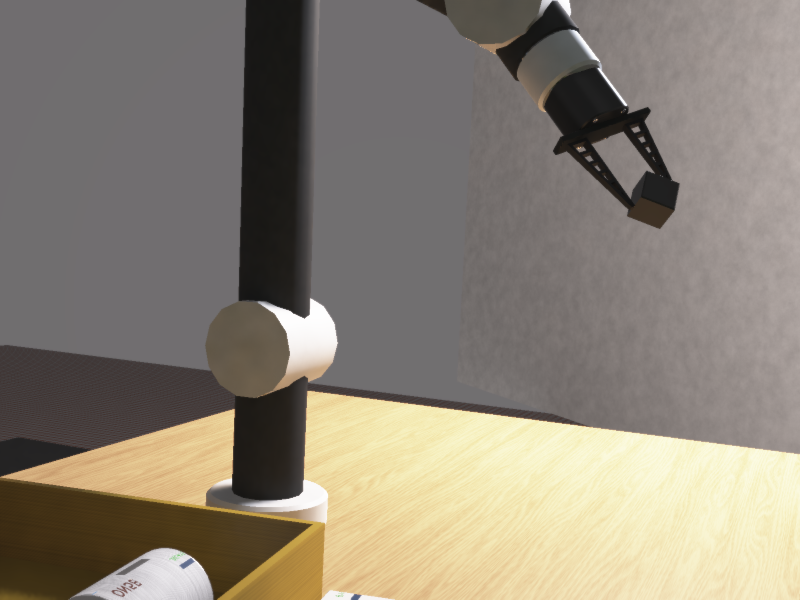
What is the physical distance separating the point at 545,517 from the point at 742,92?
128.32 inches

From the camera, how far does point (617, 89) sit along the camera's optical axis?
4.669 meters

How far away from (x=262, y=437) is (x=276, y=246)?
0.198 meters

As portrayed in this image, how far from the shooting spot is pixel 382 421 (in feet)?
5.352

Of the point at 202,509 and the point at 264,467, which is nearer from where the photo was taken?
the point at 202,509

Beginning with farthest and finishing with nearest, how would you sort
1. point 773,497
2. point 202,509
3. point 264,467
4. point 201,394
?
1. point 201,394
2. point 773,497
3. point 264,467
4. point 202,509

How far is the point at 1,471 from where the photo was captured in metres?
2.465

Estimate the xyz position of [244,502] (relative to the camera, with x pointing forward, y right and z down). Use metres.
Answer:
(1.028, -0.160, 0.208)

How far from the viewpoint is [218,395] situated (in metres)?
5.170

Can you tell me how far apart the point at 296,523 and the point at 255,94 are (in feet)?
1.424

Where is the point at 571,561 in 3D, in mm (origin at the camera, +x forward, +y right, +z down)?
(1002, 172, 262)

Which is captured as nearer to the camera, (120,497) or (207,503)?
(120,497)

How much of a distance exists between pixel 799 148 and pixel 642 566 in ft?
10.222

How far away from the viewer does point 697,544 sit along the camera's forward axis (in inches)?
42.34

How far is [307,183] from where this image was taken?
1.030 meters

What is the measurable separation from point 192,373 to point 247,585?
5227mm

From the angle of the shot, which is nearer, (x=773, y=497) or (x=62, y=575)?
(x=62, y=575)

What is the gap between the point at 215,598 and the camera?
855 millimetres

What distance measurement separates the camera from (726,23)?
4059mm

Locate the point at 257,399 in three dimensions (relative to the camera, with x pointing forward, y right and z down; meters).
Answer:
(1.031, -0.147, 0.103)

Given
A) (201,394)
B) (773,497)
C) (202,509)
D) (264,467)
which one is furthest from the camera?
(201,394)

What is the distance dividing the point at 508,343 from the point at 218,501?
14.833ft

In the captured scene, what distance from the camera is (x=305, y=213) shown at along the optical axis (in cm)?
103.2
